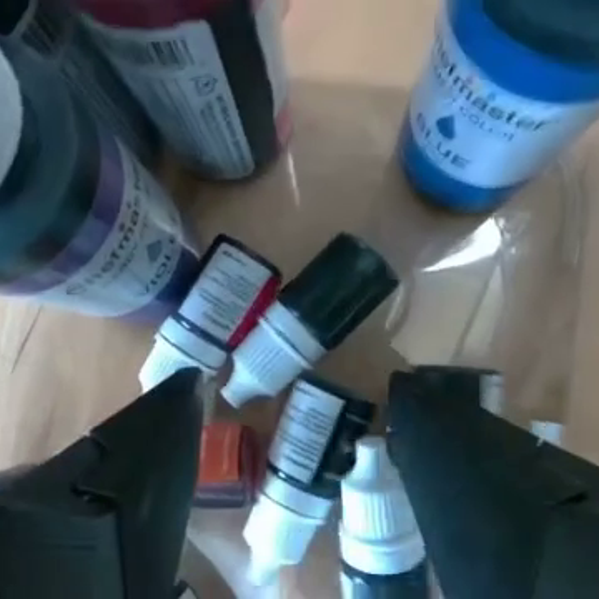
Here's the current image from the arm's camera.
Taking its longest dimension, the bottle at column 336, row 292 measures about 5 cm.
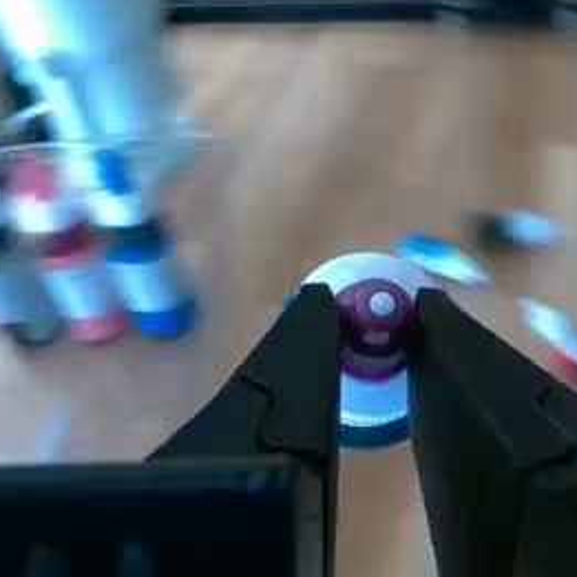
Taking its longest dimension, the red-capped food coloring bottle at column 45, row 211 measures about 11 cm.
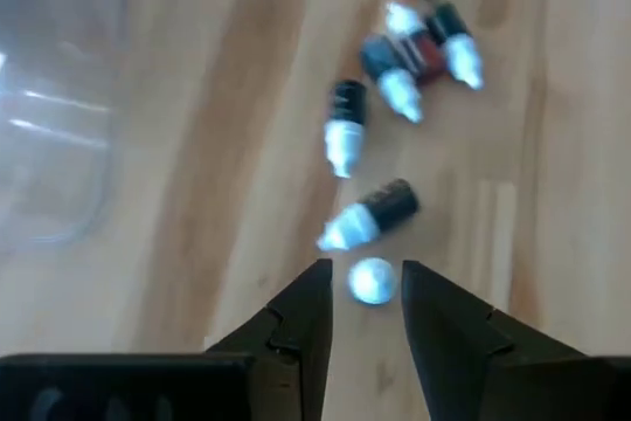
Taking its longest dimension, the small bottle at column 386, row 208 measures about 5 cm.
